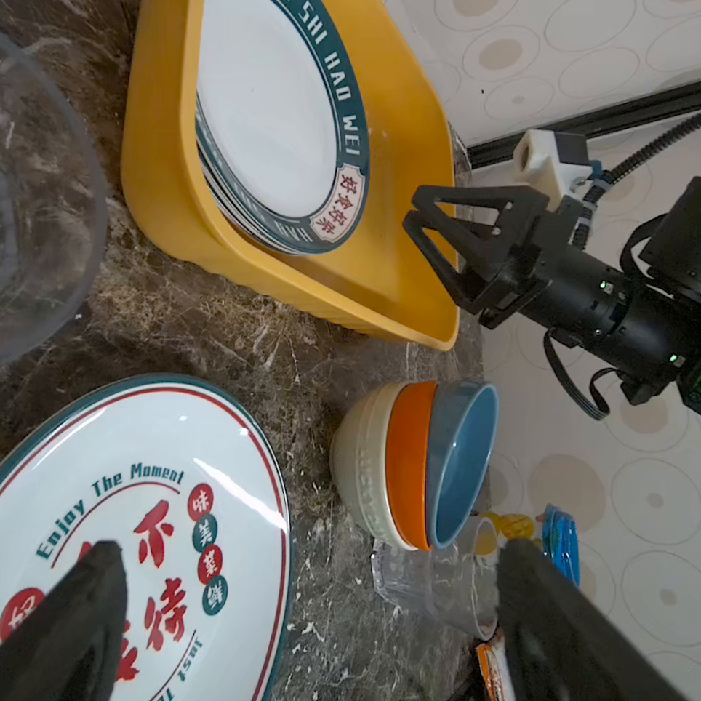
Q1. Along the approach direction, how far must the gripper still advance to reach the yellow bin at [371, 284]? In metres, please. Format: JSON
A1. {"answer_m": 0.365}

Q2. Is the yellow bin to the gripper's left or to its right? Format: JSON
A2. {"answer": "right"}

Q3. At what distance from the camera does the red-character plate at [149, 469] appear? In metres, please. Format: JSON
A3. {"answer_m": 0.243}

